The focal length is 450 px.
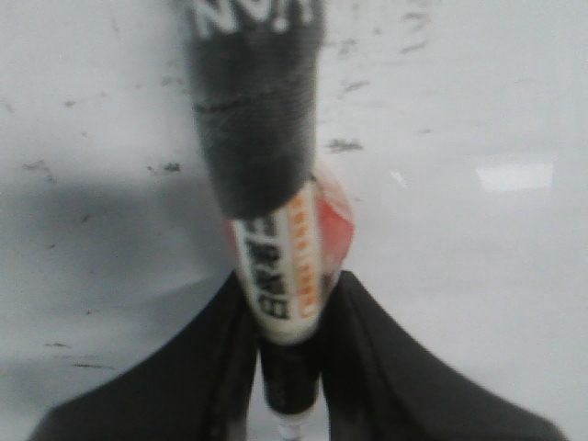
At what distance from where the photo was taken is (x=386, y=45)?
0.290 feet

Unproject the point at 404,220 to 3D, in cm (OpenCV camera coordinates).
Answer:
(2.9, 0.5, 11.7)

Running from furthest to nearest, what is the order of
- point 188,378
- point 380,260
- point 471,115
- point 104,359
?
point 104,359
point 380,260
point 471,115
point 188,378

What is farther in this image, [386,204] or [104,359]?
[104,359]

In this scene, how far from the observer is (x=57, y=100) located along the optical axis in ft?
0.305

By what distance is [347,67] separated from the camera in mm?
91

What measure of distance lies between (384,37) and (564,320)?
0.368 feet

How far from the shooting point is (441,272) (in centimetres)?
13.0

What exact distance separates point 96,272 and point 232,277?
4.2 centimetres

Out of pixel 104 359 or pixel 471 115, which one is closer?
pixel 471 115

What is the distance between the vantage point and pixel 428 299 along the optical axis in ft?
0.451

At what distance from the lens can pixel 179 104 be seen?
0.093 m

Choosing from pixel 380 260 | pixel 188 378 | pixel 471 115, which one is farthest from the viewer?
pixel 380 260

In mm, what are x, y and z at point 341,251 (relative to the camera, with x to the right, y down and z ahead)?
(11, 12, 102)

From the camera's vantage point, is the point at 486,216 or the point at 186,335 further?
the point at 486,216

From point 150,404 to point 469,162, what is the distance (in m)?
0.083

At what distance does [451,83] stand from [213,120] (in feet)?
0.169

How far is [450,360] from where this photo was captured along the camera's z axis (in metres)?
0.157

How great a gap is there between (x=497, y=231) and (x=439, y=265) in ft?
0.060

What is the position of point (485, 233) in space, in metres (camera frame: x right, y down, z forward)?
(0.051, 0.009, 0.120)

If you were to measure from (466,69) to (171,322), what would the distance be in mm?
107

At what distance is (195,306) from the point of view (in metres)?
0.133

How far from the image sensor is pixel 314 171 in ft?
0.329
